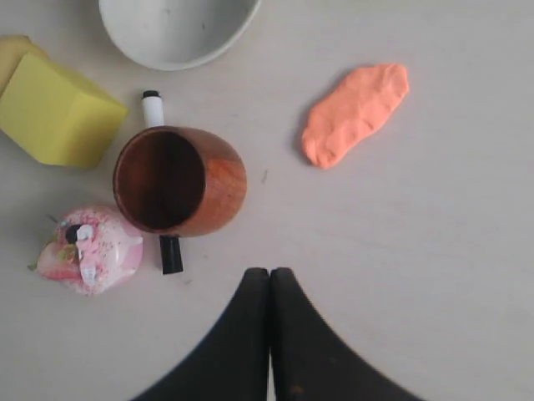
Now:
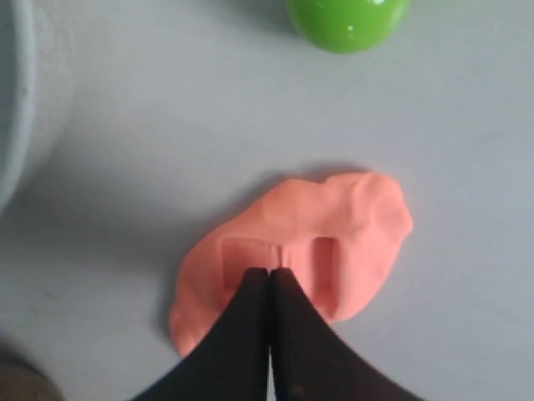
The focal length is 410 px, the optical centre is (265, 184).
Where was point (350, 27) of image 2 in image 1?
out of view
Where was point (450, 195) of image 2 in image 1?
[419, 43]
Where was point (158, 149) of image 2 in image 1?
[287, 41]
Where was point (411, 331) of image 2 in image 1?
[407, 110]
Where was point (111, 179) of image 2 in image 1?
[266, 57]
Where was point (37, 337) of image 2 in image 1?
[225, 139]
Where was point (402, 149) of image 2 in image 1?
[396, 26]
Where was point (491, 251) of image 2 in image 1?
[441, 66]
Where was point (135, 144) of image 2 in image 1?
[277, 40]
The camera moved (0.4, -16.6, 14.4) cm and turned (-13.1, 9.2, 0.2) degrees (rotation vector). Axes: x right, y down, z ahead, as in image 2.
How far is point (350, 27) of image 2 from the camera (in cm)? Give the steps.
Match in image 1: out of view, so can't triangulate
Depth by eye ≈ 10.4 cm
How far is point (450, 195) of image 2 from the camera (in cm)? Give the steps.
Match in image 1: (419, 43)
Lens distortion: small
Corrected for the turn = (419, 43) rotated by (13.1, -9.2, -0.2) degrees = (359, -63)
Shift in y = -63 - 195 = -258 px
Pixels from centre = -63 - 184 = -247 px
Depth = (focal length · move down - pixels from centre · move ahead) / shift = (410 · (-16.6) - (-247) · 14.4) / (-258) = (-6806 - (-3556.8)) / (-258) = -3249.2 / (-258) = 12.6 cm
